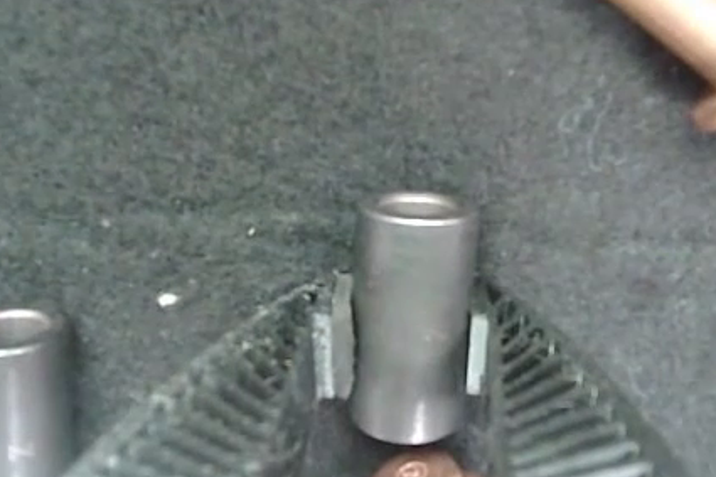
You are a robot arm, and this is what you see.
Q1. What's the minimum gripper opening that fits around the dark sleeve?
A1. roughly 20 millimeters

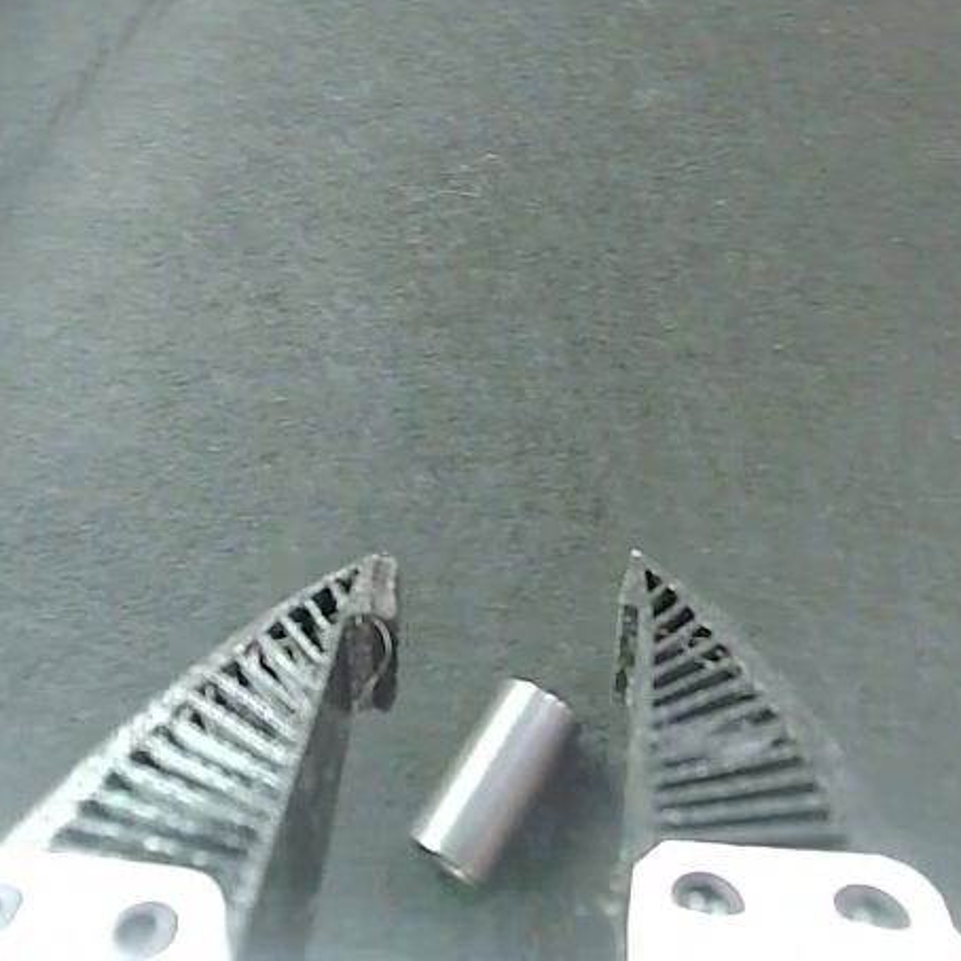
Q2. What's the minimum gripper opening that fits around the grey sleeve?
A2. roughly 15 millimeters

